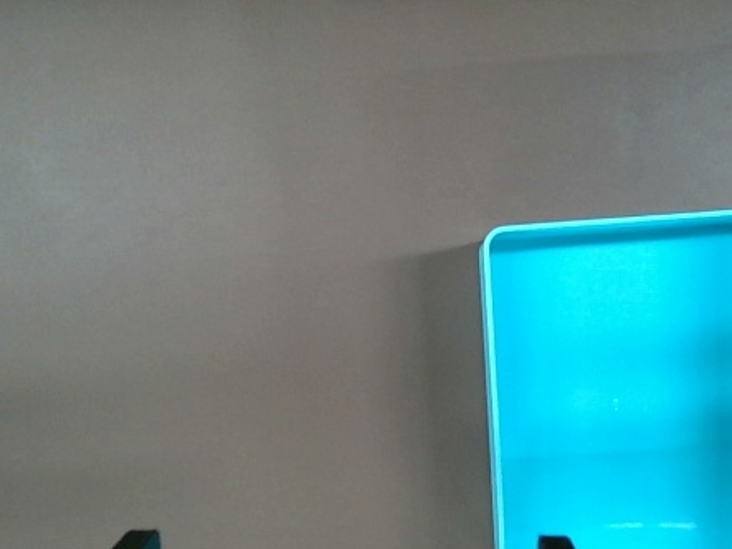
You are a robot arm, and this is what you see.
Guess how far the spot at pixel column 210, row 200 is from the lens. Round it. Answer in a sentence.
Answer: The depth of the spot at pixel column 210, row 200 is 0.52 m.
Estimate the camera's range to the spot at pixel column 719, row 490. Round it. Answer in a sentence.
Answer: Looking through the camera, the spot at pixel column 719, row 490 is about 0.53 m away.
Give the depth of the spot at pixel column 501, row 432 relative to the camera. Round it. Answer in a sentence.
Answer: Relative to the camera, the spot at pixel column 501, row 432 sits at a depth of 0.53 m.
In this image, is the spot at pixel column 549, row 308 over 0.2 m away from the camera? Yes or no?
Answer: yes
